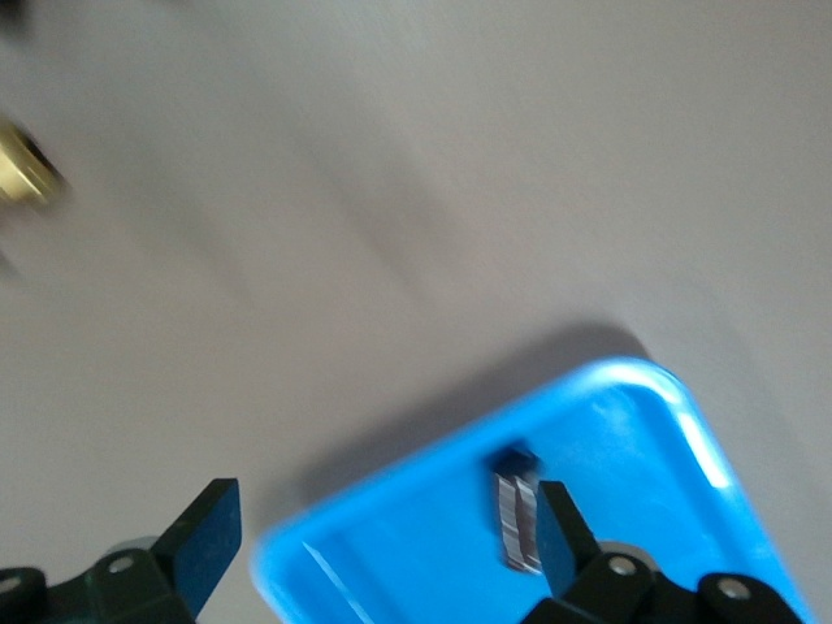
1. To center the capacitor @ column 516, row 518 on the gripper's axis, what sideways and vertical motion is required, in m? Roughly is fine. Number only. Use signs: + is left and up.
-0.06, -0.05
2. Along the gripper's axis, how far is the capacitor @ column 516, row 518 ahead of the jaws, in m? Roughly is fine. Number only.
0.10
